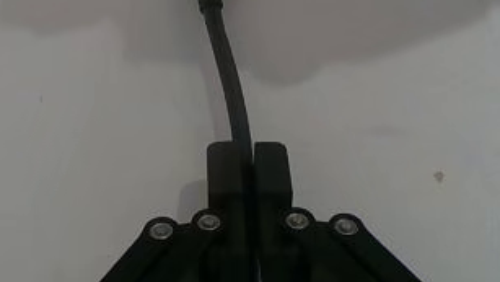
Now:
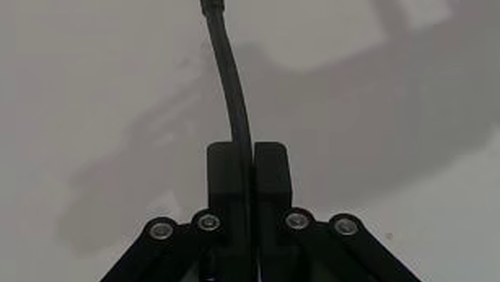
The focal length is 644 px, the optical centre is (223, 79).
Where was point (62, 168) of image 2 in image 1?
out of view
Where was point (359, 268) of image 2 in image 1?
on the gripper
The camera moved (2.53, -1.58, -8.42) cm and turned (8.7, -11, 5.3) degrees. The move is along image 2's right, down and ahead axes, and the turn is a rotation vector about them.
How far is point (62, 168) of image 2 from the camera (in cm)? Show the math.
Same point in image 1: out of view, so can't triangulate
Depth by eye ≈ 29.2 cm
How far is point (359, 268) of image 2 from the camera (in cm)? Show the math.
Same point in image 1: it moves with the camera, so can't triangulate
Depth by eye ≈ 13.9 cm
